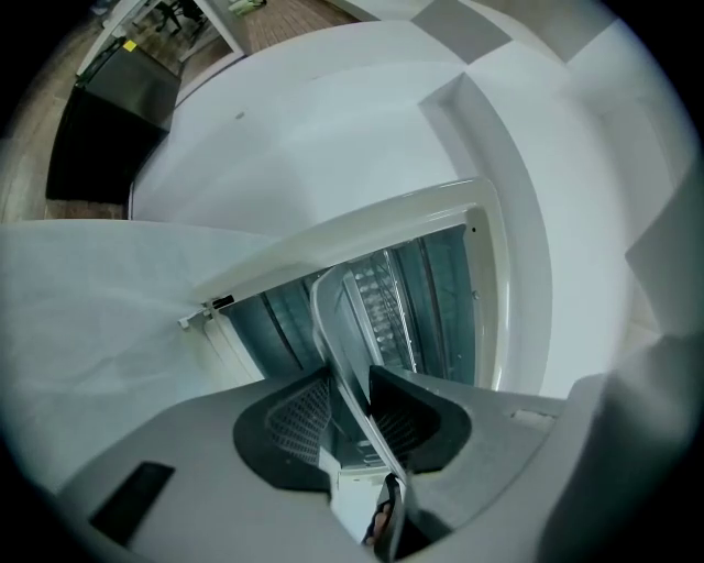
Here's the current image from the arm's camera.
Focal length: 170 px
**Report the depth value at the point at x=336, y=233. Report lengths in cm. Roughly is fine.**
10 centimeters

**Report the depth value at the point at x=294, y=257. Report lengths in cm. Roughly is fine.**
10 centimeters

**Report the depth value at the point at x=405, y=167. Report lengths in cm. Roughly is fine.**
44 centimeters

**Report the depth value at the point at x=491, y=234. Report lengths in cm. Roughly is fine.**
9 centimeters

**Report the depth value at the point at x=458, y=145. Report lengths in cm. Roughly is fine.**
42 centimeters

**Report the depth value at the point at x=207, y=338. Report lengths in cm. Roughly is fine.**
11 centimeters

